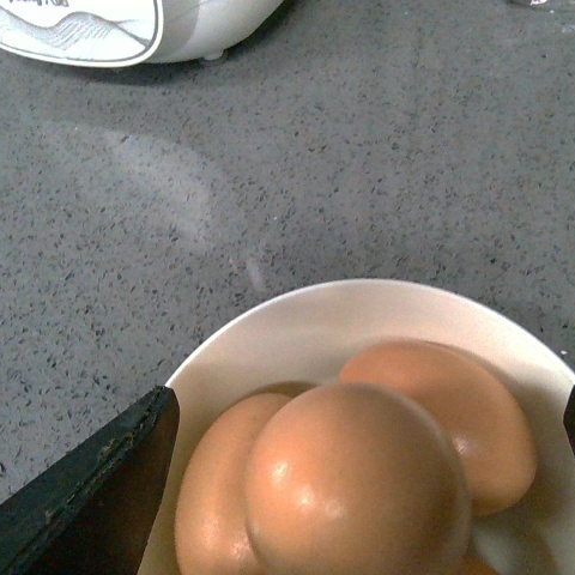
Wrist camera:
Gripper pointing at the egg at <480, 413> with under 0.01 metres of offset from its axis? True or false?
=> false
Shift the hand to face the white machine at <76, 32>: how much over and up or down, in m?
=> 0.138 metres to the left, 0.064 metres up
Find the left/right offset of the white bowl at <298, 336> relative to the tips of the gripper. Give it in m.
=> 0.016 metres to the left
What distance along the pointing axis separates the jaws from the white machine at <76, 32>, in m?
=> approx. 0.203 metres
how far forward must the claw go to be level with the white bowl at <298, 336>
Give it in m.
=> approx. 0.036 metres
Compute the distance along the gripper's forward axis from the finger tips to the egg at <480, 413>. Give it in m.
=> approx. 0.011 metres
